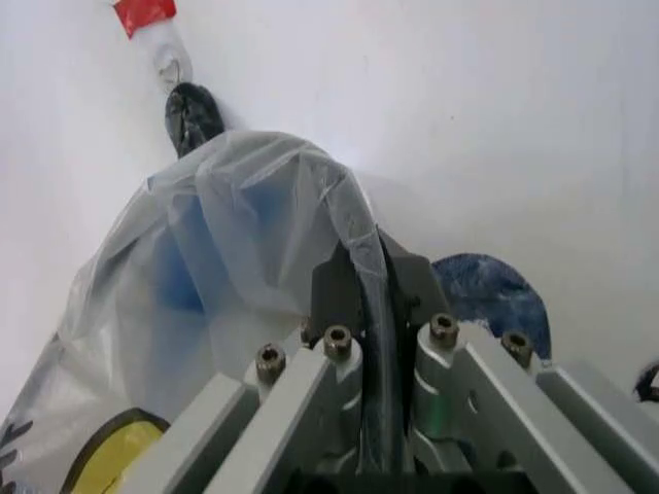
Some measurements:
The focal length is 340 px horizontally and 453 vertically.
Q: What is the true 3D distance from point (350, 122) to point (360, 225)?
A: about 258 mm
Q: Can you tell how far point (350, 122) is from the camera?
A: about 344 mm
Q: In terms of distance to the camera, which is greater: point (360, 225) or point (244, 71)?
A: point (244, 71)
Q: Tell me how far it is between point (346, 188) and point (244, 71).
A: about 271 mm
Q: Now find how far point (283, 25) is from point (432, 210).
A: about 209 mm
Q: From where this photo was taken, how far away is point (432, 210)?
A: about 366 mm
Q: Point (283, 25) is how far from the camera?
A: about 320 mm
